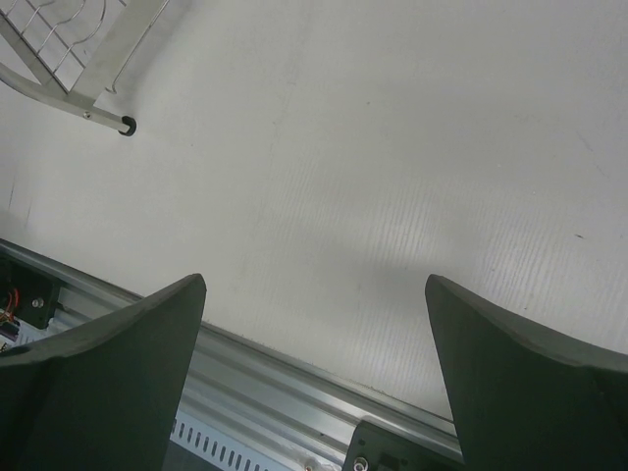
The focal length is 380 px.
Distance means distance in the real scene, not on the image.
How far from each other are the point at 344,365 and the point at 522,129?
0.262 meters

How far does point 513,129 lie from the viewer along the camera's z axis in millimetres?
319

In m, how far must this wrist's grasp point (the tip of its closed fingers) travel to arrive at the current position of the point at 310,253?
0.230

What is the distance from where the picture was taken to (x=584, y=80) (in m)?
0.303

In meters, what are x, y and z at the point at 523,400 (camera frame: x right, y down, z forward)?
(0.044, 0.034, 0.080)

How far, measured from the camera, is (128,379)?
0.092 m

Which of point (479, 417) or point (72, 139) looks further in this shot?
point (72, 139)

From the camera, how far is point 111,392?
85 millimetres

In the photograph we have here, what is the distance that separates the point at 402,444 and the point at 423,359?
81 millimetres

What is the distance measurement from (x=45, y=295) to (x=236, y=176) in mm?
302

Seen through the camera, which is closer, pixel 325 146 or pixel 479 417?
pixel 479 417

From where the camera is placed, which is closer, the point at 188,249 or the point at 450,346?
the point at 450,346

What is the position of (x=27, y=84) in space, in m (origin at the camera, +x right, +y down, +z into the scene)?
(-0.259, -0.140, 0.341)

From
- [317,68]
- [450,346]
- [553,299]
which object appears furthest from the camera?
[317,68]

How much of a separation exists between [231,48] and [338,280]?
10.86 inches

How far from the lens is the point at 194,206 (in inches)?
16.79

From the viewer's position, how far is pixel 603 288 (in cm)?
29.6

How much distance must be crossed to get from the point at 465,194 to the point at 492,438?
0.878 ft

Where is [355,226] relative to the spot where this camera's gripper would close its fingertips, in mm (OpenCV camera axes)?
(40, -31, 215)

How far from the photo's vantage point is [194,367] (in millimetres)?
422

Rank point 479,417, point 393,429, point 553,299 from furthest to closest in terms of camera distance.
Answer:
point 393,429 > point 553,299 > point 479,417

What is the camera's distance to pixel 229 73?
0.415 metres

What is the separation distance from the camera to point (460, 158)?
333 mm

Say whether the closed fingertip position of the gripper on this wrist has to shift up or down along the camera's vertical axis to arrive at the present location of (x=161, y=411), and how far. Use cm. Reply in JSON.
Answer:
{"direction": "down", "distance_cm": 3.2}

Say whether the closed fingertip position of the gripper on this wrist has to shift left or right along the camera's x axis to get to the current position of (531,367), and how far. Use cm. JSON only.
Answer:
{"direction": "right", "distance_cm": 4.5}

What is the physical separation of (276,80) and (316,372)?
0.298 metres

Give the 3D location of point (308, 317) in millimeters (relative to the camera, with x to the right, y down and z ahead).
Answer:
(-7, 76, 379)
